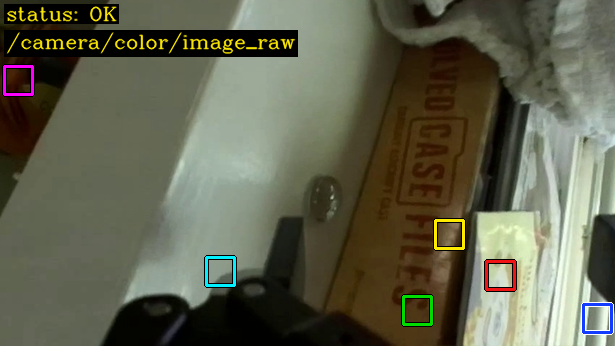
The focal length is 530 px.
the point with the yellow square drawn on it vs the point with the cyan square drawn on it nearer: point with the cyan square drawn on it
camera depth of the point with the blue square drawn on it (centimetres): 49.3
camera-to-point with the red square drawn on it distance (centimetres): 23.5
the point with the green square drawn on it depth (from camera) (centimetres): 22.0
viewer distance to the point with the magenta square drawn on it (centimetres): 45.5
